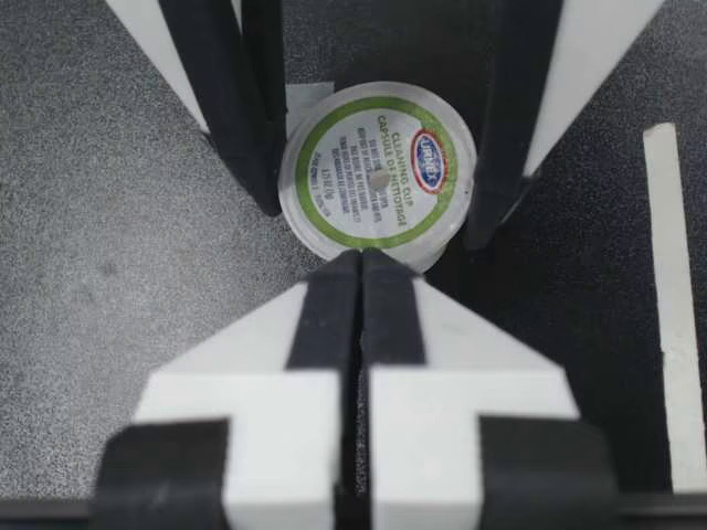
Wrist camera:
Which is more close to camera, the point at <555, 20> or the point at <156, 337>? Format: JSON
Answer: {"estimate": "point at <555, 20>"}
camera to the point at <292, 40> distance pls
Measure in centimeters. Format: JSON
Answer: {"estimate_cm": 23.6}
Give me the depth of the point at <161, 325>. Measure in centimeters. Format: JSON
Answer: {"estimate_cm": 21.9}
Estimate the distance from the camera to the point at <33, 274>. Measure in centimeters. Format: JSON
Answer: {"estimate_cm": 23.0}
